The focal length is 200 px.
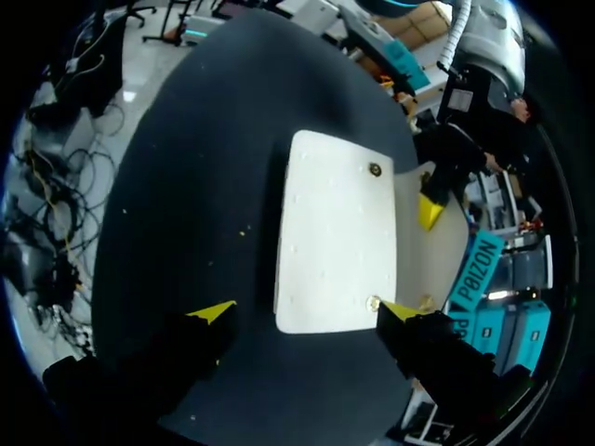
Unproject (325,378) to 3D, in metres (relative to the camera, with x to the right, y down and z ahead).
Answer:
(0.027, 0.221, 0.234)

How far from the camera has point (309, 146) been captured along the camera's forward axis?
193 millimetres

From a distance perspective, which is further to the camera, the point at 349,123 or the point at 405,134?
the point at 405,134

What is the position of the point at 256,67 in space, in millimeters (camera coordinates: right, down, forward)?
(-85, -270, 233)

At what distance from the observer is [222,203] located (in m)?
0.190

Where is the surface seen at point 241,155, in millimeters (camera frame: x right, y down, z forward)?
(-77, -87, 208)

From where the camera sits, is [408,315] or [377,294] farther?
[377,294]

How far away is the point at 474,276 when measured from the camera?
2.020 ft

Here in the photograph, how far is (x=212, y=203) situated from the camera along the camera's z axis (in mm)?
183

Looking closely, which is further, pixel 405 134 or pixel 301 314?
pixel 405 134

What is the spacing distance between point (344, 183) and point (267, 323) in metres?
0.174

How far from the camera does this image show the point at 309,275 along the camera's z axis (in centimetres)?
17.2

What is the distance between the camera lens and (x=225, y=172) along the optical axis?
0.195 metres

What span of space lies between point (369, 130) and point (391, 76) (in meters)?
1.097

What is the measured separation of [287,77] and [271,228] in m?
0.274

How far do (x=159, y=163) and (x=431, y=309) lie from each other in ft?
1.064

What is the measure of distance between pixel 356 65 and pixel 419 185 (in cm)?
55.6

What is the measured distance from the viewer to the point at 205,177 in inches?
7.11

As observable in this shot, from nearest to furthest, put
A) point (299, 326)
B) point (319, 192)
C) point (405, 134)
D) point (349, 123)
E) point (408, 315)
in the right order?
point (408, 315), point (299, 326), point (319, 192), point (349, 123), point (405, 134)

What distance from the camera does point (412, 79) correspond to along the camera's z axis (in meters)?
0.920

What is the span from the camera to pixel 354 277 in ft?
0.607

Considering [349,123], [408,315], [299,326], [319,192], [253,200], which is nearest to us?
[408,315]

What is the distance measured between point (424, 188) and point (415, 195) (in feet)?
0.118
